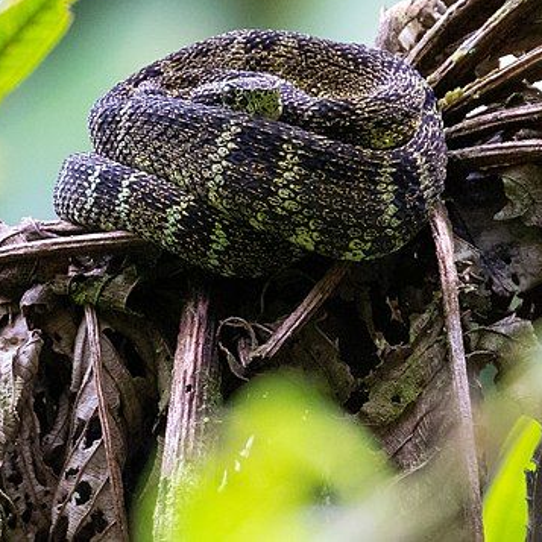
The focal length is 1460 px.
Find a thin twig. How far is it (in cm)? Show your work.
Location: (457, 363)
Edge pixels: (439, 202), (478, 539)
Size in the image = √((478 − 439)² + (539 − 202)²) = 339 px
Actual size ≈ 13.9 cm
Distance from the camera = focal length × actual size ÷ size in the image = 1460 × 13.9 ÷ 339 = 59.9 cm
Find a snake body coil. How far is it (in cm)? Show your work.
Location: (263, 152)
Edge pixels: (63, 167), (442, 143)
Size in the image = √((442 − 63)² + (167 − 143)²) = 380 px
Actual size ≈ 17.2 cm
Distance from the camera = focal length × actual size ÷ size in the image = 1460 × 17.2 ÷ 380 = 66.1 cm
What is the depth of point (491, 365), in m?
0.620
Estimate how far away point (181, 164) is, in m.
0.667
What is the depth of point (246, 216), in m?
0.633
